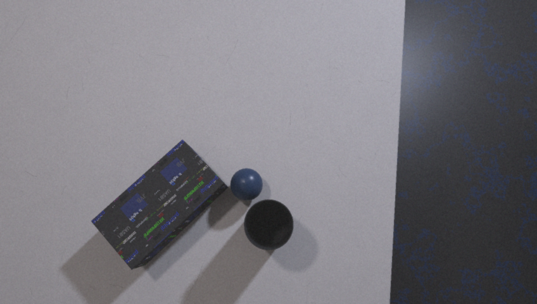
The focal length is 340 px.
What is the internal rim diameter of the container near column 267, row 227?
2.3 inches

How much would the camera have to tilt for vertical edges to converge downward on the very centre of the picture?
11 deg

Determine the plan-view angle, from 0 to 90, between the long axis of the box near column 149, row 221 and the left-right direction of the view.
44 deg

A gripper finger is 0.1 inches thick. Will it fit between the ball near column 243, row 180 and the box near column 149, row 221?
yes

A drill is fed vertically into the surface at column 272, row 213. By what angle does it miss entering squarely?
0 deg

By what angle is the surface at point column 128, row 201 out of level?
0 deg

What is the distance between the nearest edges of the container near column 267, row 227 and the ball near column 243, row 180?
0.4 inches

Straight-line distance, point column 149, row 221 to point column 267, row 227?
6.4 inches

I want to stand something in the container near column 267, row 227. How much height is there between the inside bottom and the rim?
3.2 inches

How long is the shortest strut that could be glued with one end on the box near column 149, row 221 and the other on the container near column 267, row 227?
2.0 inches

